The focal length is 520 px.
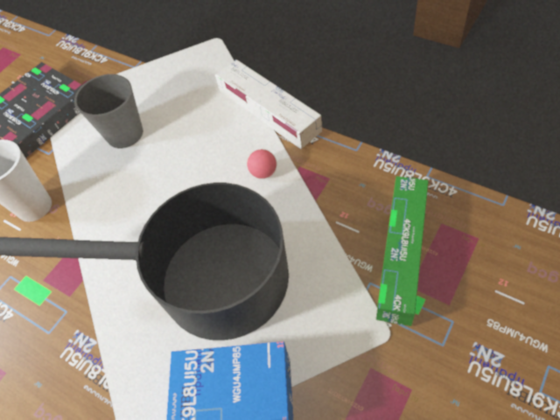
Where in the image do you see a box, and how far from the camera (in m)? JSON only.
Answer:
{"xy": [269, 103], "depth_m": 0.777}

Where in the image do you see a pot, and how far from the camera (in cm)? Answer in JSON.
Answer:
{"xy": [194, 258], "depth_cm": 68.3}

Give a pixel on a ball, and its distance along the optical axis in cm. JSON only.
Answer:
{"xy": [262, 164], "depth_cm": 71.4}

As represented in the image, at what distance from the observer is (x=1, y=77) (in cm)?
93.9

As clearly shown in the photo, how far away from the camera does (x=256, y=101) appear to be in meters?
0.783

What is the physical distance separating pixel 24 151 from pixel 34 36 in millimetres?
310

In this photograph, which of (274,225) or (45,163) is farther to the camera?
(45,163)

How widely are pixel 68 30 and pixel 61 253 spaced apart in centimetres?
206.4

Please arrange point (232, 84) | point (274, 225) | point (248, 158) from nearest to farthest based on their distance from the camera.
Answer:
1. point (274, 225)
2. point (248, 158)
3. point (232, 84)

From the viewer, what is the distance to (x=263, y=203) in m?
0.618

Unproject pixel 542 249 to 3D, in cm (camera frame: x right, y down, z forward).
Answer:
(33.0, 5.0, 64.1)

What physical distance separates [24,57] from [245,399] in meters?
0.785

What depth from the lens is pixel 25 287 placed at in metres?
0.695

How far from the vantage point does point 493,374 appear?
56.8 centimetres

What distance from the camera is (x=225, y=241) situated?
693 millimetres

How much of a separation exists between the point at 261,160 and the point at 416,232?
0.232 metres

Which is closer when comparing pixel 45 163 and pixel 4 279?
pixel 4 279

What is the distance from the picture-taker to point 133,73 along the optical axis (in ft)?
2.964

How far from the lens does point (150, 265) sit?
62.7 centimetres

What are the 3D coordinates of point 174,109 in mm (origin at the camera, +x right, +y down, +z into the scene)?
(-172, -163, 843)
